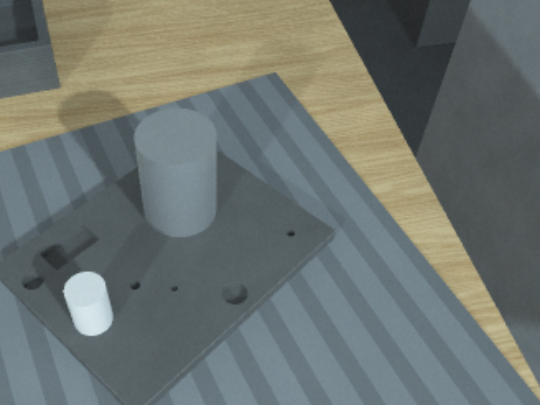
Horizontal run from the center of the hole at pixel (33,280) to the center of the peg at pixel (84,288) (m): 0.05
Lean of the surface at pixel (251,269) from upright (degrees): 90
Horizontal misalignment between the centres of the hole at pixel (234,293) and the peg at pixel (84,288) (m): 0.09
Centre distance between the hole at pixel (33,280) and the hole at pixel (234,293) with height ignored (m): 0.13
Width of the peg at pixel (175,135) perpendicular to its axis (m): 0.05
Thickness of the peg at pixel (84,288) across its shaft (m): 0.02
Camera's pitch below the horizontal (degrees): 49
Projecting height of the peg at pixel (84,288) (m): 0.03
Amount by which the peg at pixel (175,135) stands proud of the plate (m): 0.07
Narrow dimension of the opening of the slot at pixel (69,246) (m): 0.02
